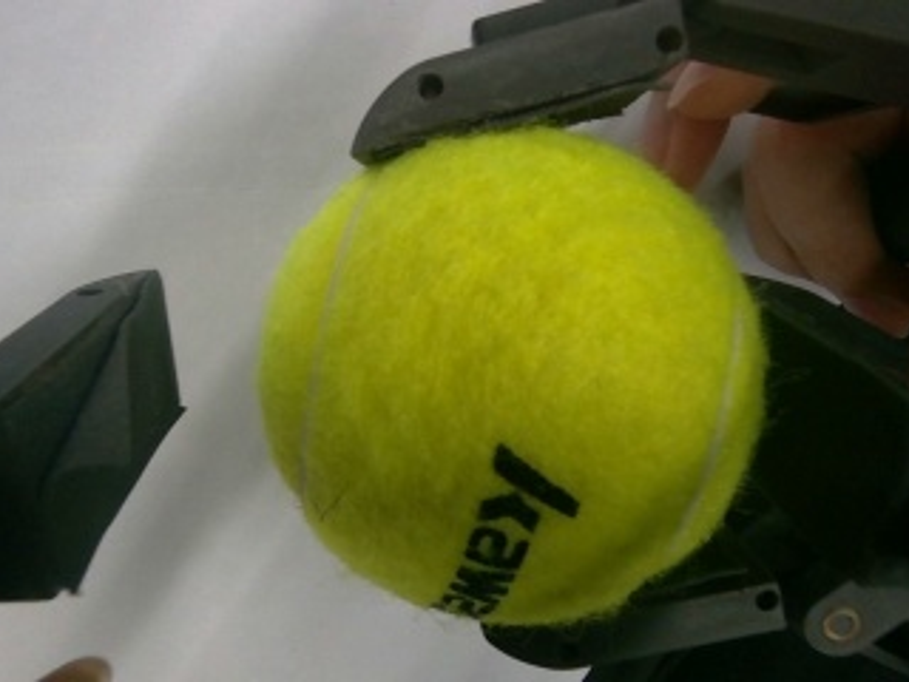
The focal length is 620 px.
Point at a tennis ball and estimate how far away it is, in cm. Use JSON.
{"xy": [512, 365], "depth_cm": 6.1}
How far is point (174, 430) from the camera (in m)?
0.15
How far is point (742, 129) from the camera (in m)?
0.16
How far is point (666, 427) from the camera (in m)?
0.06
